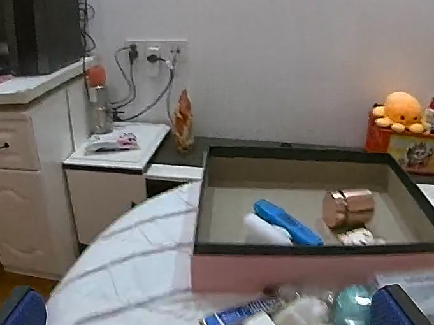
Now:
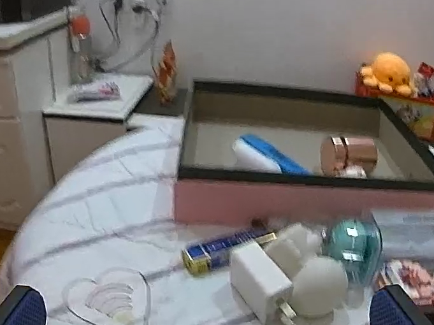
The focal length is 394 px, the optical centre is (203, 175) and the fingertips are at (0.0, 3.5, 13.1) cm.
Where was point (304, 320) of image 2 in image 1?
out of view
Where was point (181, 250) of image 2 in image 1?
[198, 320]
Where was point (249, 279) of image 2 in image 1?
out of view
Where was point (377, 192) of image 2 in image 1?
[381, 256]
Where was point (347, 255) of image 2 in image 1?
[351, 322]
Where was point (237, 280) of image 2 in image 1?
out of view
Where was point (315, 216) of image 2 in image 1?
[323, 282]
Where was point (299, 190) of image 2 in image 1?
[307, 260]
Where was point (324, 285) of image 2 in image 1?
out of view
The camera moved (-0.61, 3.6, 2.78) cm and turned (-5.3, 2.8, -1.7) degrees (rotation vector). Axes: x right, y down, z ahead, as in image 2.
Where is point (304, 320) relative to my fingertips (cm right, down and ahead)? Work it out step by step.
Same point in image 1: out of view, so can't triangulate
Depth by eye: about 26.7 cm
Right of the camera: about 7.4 cm
Down from the camera: about 10.6 cm
From the fingertips = (right, down, depth) - fingertips = (7.4, 10.6, 26.7) - (0.0, 3.5, 13.1) = (7.4, 7.1, 13.6) cm
Between the fingers? no
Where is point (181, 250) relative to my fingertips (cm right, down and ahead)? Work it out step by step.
Same point in image 1: (198, 320)
Lens distortion: too large to triangulate
Depth by eye: about 32.6 cm
Right of the camera = (x - centre x) * depth / focal length = (181 - 203) * 32.6 / 394 = -1.8 cm
Down from the camera = (y - centre y) * depth / focal length = (250 - 175) * 32.6 / 394 = 6.2 cm
From the fingertips = (right, down, depth) - fingertips = (-1.8, 6.2, 32.6) - (0.0, 3.5, 13.1) = (-1.8, 2.7, 19.5) cm
Between the fingers? no
